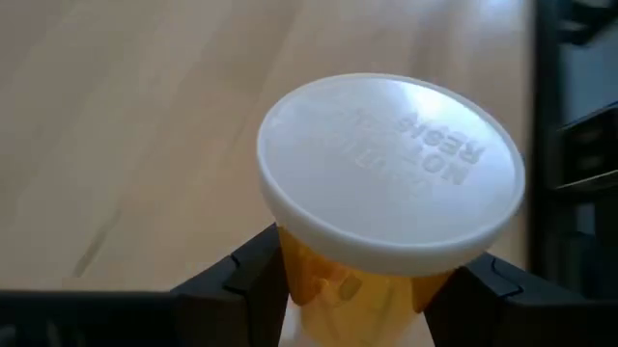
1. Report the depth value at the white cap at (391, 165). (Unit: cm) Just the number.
6.1
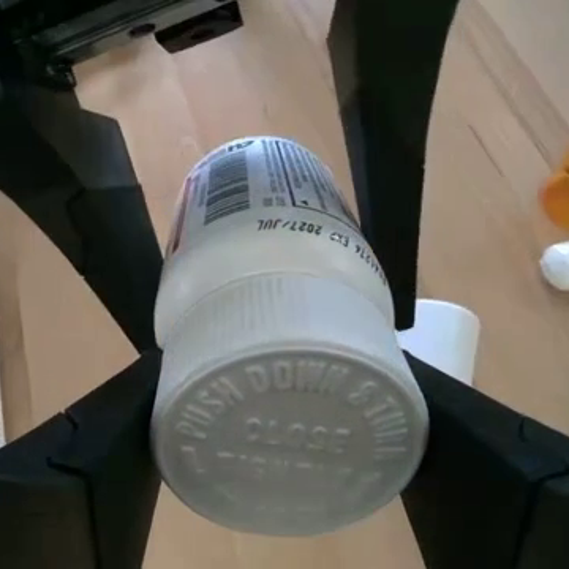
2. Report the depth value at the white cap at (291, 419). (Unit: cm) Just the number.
7.8
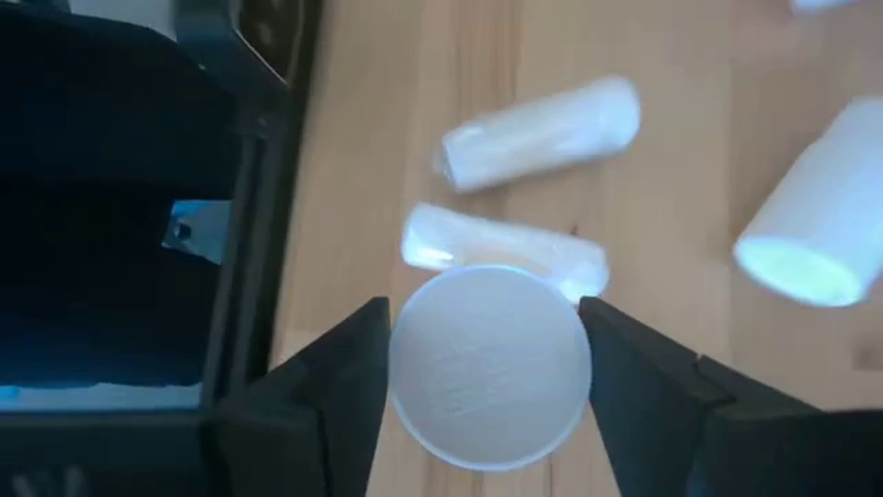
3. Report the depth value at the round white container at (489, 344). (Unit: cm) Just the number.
8.8
